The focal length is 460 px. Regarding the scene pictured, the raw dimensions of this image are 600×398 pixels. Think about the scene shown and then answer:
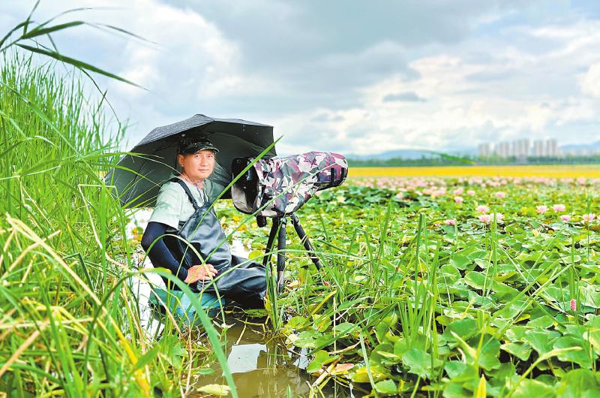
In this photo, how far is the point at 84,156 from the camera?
112 centimetres

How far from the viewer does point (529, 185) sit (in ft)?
24.7

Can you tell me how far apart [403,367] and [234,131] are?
1203 mm

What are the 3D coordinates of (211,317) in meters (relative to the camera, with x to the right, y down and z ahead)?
(-0.38, 0.50, 1.95)

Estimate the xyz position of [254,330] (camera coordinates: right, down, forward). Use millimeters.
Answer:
(-185, 537, 1856)

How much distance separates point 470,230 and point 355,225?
31.4 inches

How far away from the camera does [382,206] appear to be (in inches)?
188

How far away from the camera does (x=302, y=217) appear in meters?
4.43

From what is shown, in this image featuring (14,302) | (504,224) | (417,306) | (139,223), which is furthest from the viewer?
(139,223)

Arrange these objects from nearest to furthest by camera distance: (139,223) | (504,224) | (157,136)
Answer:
(157,136) < (504,224) < (139,223)

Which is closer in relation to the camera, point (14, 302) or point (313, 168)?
point (14, 302)

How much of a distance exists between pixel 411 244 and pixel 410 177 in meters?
9.14

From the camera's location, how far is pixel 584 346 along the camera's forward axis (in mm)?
1217

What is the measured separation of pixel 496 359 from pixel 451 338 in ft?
0.45

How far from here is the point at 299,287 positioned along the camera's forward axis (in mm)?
2088

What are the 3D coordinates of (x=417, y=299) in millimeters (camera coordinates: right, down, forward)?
(328, 280, 1274)

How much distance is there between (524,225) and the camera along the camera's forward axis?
10.2ft

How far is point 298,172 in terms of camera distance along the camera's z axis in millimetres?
1915

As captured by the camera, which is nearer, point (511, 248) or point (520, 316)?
point (520, 316)

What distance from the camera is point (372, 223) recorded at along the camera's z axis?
9.75 ft

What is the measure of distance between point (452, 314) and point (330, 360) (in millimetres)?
422

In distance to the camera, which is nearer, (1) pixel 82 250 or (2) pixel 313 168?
(1) pixel 82 250

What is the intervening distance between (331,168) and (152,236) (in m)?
0.79
